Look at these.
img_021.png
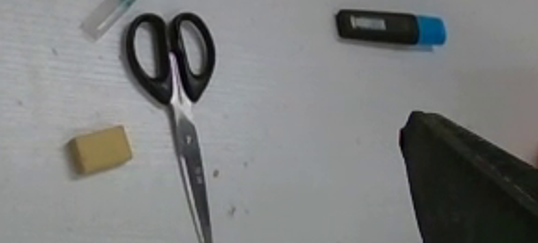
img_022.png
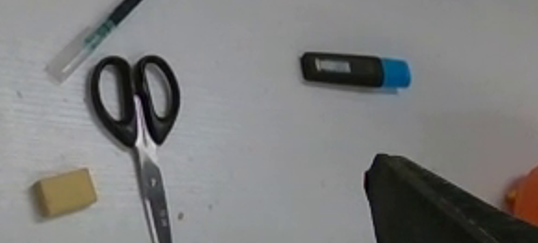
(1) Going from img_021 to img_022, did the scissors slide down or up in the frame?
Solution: Down
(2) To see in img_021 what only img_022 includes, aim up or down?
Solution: Up
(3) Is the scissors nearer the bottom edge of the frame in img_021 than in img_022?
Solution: No
